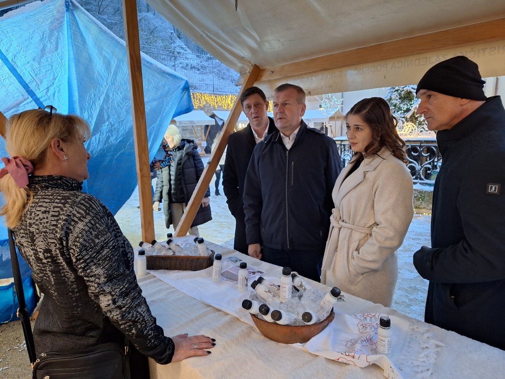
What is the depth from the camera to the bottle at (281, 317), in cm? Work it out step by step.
Opposite edges: (271, 312), (294, 321)
True span across the view ≈ 7.8 cm
Apparent span = √((294 - 271)² + (321 - 312)²) = 25 px
Focal length ≈ 340 px
Distance from the camera = focal length · true span / apparent span = 340 · 7.8 / 25 = 106.1 cm
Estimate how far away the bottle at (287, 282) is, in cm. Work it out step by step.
Opposite edges: (287, 266), (285, 302)
True span across the view ≈ 12.3 cm
Apparent span = √((287 - 285)² + (302 - 266)²) = 36 px
Distance from the camera = focal length · true span / apparent span = 340 · 12.3 / 36 = 116.2 cm
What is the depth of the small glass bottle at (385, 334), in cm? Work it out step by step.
Opposite edges: (386, 315), (383, 353)
True span across the view ≈ 11.5 cm
Apparent span = √((386 - 383)² + (353 - 315)²) = 38 px
Distance from the camera = focal length · true span / apparent span = 340 · 11.5 / 38 = 102.9 cm
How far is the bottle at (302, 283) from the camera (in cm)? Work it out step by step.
Opposite edges: (292, 272), (309, 289)
True span across the view ≈ 9.2 cm
Apparent span = √((309 - 292)² + (289 - 272)²) = 24 px
Distance from the camera = focal length · true span / apparent span = 340 · 9.2 / 24 = 130.3 cm
